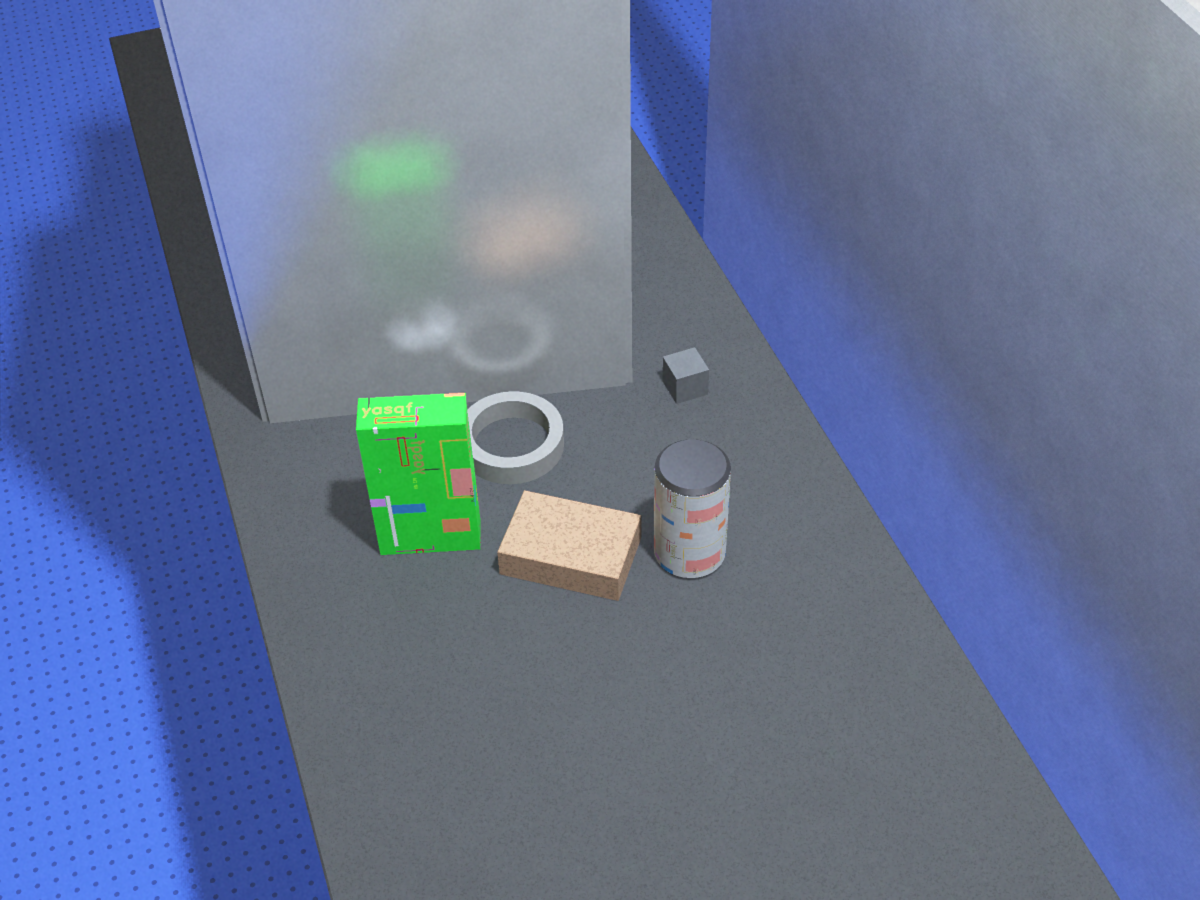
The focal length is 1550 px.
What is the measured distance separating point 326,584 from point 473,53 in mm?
491

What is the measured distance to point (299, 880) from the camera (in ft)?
6.76

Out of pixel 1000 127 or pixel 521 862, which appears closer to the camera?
pixel 521 862

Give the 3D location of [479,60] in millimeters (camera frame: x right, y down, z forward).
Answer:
(-99, -321, 1279)

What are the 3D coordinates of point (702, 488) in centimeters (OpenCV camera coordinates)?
(8.7, 3.3, 132.0)

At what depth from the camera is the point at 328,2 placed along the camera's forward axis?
1.22 m

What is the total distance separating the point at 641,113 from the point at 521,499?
6.384ft

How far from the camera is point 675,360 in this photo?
1551 mm

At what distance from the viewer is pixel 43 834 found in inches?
83.28

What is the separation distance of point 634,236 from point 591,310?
26.7 cm

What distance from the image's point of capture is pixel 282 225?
1375 mm

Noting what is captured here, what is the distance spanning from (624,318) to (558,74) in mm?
288

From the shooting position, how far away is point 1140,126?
1401mm

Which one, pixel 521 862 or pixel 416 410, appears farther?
pixel 416 410

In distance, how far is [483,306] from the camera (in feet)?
4.84

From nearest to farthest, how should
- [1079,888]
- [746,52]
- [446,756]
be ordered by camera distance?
1. [1079,888]
2. [446,756]
3. [746,52]

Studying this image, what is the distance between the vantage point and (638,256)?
171.5 cm
